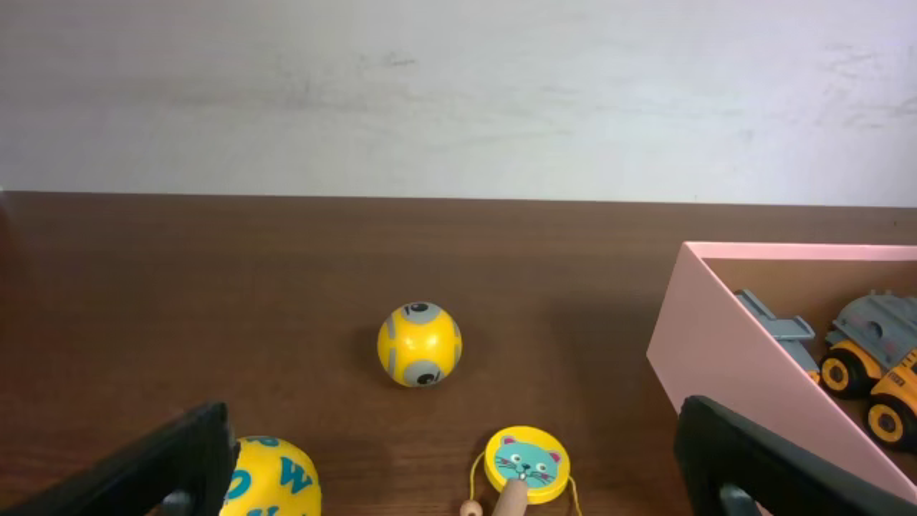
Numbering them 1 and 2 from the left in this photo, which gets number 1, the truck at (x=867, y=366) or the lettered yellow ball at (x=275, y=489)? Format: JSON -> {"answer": "the lettered yellow ball"}
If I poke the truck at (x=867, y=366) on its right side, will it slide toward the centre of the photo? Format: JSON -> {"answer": "yes"}
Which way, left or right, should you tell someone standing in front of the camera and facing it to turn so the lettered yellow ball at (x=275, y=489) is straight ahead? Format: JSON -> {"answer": "right"}
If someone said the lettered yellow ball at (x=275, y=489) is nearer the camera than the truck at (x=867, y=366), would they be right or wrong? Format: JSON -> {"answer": "right"}
